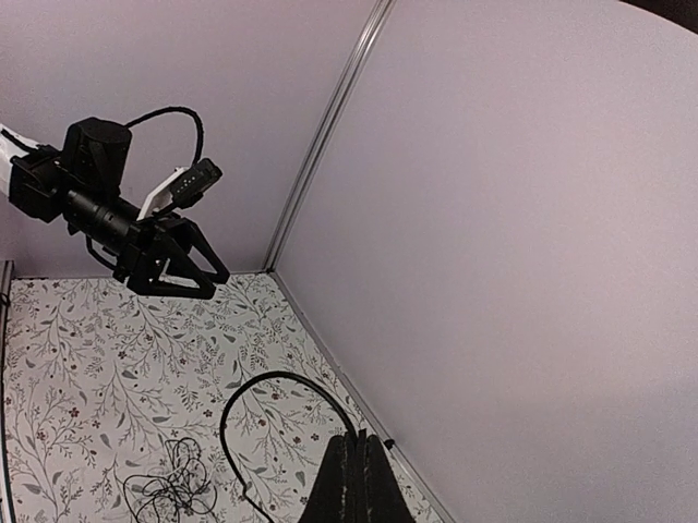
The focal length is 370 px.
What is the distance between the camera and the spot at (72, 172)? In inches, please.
I'd say 12.2 in.
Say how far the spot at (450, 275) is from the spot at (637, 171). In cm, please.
~36.8 cm
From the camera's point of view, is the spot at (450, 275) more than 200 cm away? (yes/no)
No.
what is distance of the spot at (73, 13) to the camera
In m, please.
That's 0.434 m.
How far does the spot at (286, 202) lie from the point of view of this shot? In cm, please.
I'd estimate 101.2 cm.
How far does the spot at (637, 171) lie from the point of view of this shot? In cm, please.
Around 41.1 cm.
